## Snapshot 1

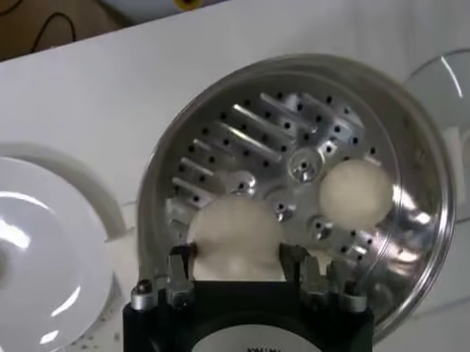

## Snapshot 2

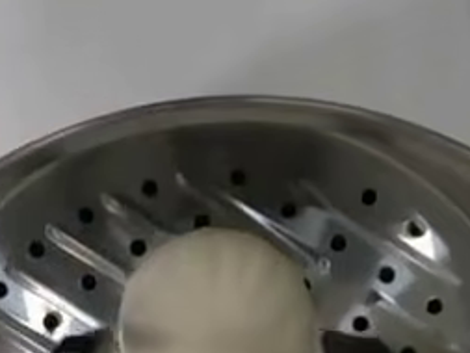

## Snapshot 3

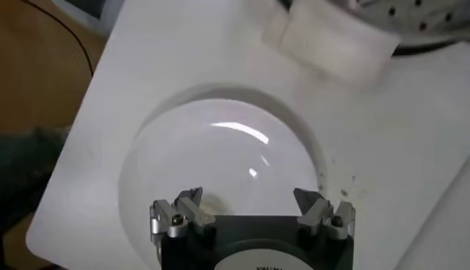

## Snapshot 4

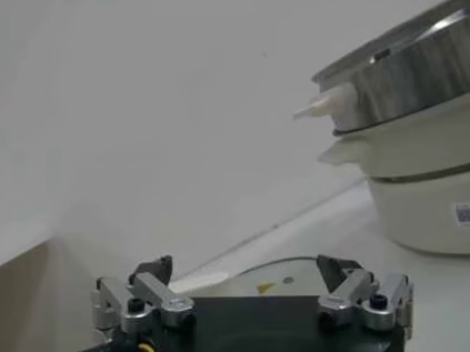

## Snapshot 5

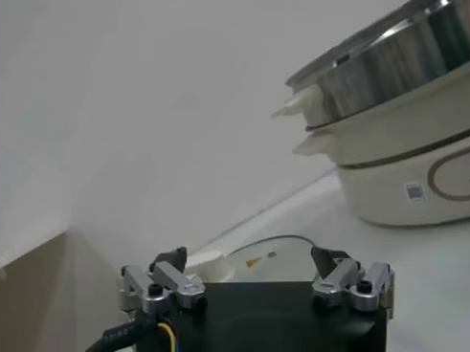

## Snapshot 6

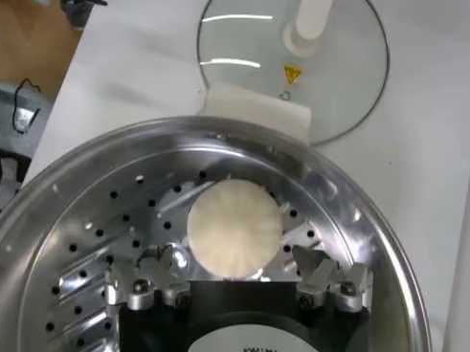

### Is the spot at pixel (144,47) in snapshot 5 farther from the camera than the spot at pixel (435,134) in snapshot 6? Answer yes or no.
Yes.

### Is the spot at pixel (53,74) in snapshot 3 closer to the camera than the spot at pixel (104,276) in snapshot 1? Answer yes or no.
No.

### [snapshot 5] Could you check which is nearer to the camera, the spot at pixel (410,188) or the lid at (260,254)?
spot at pixel (410,188)

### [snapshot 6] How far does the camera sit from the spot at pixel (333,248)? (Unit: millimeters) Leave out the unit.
275

